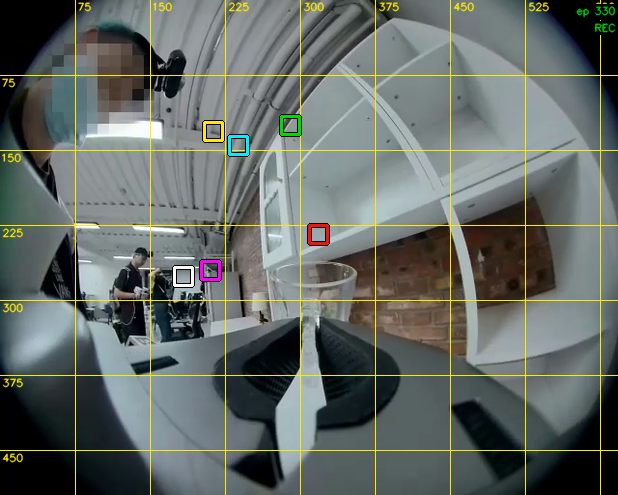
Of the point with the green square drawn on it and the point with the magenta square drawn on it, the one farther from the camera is the point with the magenta square drawn on it.
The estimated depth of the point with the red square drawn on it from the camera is 2 feet.
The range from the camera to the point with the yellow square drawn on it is 4 feet.
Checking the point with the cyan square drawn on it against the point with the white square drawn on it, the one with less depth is the point with the cyan square drawn on it.
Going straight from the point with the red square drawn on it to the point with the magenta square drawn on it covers 10 feet.
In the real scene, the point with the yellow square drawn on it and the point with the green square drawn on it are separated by 5 feet, point to point.
